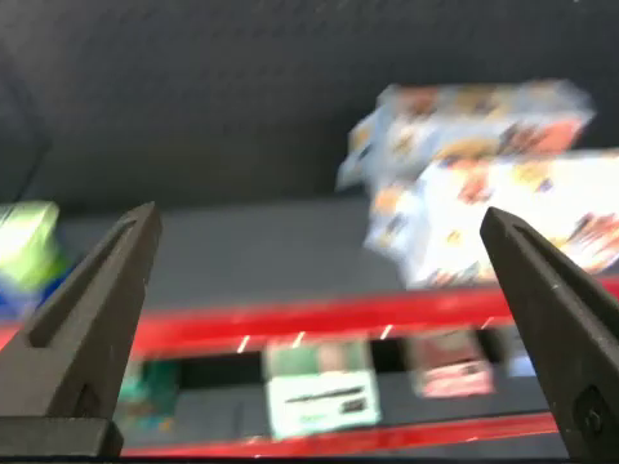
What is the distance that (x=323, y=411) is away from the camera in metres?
0.689

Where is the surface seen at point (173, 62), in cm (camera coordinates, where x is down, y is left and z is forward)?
(-21.5, 17.3, 53.5)

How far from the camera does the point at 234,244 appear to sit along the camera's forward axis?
45.7cm

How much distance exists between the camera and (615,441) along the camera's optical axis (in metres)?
0.078

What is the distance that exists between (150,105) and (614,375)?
592 millimetres

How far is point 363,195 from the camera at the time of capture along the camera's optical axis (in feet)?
1.681

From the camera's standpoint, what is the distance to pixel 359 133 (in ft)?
1.494

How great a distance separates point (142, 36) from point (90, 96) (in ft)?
0.364

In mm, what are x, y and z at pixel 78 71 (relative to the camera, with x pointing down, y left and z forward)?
(-204, 295, 530)

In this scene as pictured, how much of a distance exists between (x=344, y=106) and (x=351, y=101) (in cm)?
1.1

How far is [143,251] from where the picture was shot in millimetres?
118

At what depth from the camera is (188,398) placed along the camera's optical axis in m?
0.738

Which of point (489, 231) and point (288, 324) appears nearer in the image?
point (489, 231)

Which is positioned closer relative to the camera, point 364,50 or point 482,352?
point 364,50

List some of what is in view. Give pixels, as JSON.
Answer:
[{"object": "white packs", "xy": [525, 212]}]

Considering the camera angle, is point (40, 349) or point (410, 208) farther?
point (410, 208)

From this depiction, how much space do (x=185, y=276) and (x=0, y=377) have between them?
1.193 ft

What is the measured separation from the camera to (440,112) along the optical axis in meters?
0.445
